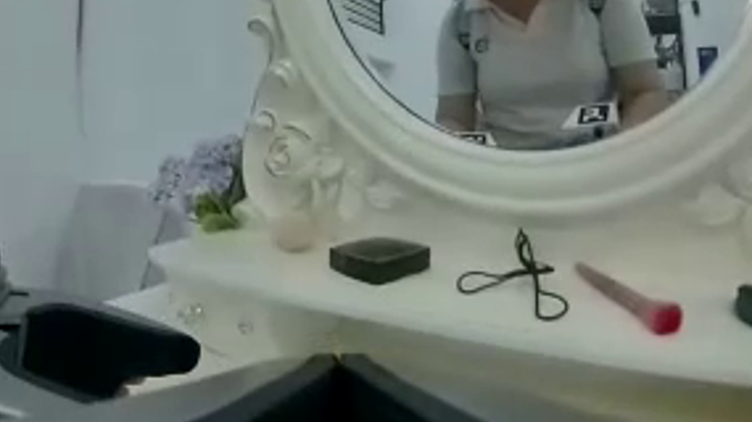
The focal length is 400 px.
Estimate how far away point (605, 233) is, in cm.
26.1
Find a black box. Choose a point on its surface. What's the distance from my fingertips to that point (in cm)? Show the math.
Where the fingertips would meet: pixel (308, 354), depth ~ 10.7 cm
Black box: pixel (383, 259), depth ~ 29.4 cm
Ahead = object depth - fingertip depth = 29.4 - 10.7 = 18.7 cm
Right of the fingertips ~ 4.5 cm
Down from the fingertips ~ 1.7 cm
Total distance = sqrt(ahead**2 + right**2 + down**2) = sqrt(18.7**2 + 4.5**2 + 1.7**2) = 19.3 cm
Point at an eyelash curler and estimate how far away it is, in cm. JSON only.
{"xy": [529, 267], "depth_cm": 27.2}
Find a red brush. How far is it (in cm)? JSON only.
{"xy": [629, 301], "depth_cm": 20.1}
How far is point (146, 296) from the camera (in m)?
0.480
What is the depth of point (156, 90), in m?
0.645
